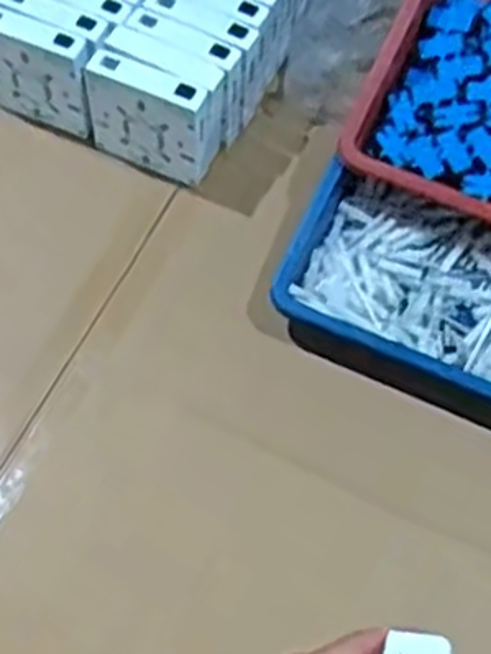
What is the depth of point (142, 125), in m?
0.66
